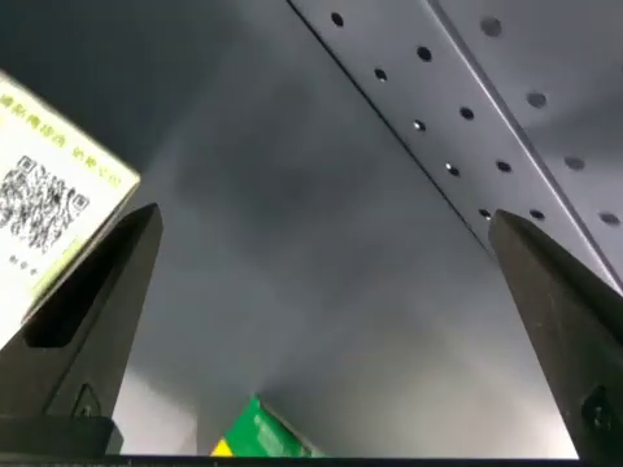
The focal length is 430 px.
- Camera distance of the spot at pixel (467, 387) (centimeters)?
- 21.1 centimeters, roughly.
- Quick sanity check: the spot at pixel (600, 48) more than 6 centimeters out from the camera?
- Yes
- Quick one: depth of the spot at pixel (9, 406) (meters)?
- The spot at pixel (9, 406) sits about 0.063 meters away.
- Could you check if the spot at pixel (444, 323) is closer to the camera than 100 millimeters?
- No
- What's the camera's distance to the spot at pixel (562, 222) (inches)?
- 6.3 inches from the camera.
